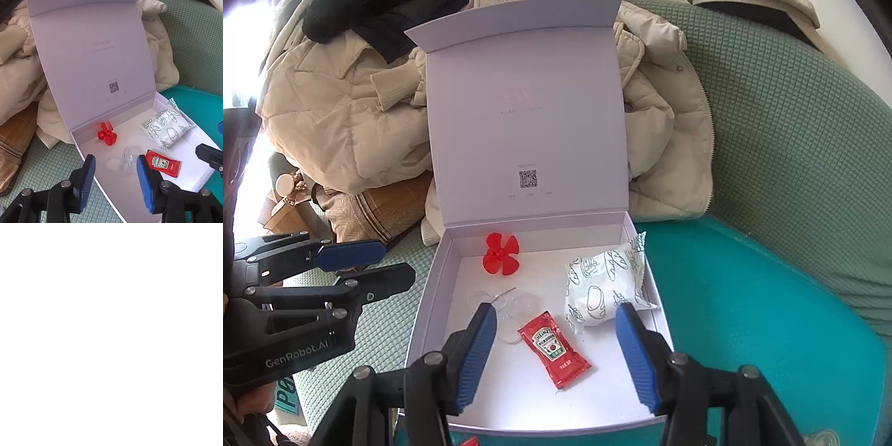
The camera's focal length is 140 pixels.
camera to the ketchup sachet seen at (162, 165) distance pls
(a) 162.8 cm
(b) 85.0 cm
(c) 23.2 cm
(d) 44.4 cm
c
From the camera's point of view, is the point at (103, 192) or the point at (212, 129) farther away?
(a) the point at (103, 192)
(b) the point at (212, 129)
b
Find the distance between the ketchup sachet seen at (162, 165) and the point at (69, 109).
(a) 20.3 cm
(b) 30.0 cm
a
Depth-wise, the point at (160, 181) or the point at (69, 109): which comes first?
(a) the point at (160, 181)
(b) the point at (69, 109)
a
how far the point at (15, 115) from the point at (192, 178)
(a) 64.0 cm
(b) 39.9 cm
(c) 102.7 cm
b
Looking at this photo, what's the depth of the point at (15, 115)?
(a) 6.5 cm
(b) 24.4 cm
(c) 12.6 cm
b
